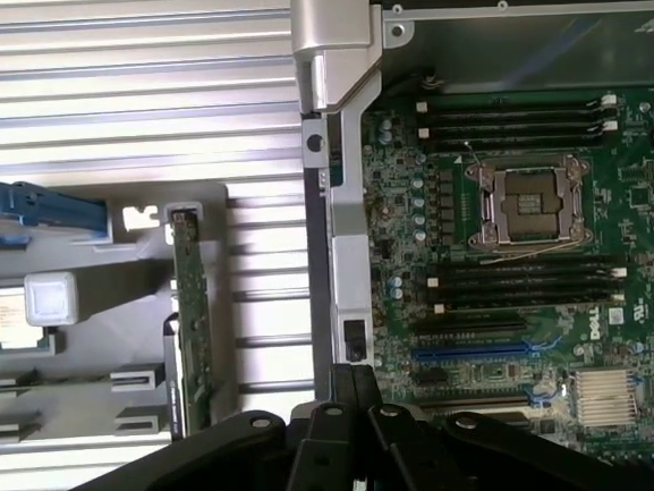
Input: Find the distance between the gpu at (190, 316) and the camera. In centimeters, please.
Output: 32
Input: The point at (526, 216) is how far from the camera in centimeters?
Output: 36
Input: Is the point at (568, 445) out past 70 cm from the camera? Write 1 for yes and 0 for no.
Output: 0
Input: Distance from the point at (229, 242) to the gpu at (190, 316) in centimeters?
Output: 8
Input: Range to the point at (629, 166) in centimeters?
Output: 36
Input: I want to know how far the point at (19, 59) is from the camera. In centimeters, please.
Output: 37
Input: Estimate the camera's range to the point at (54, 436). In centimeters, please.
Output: 37
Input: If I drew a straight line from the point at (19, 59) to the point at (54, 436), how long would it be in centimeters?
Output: 32
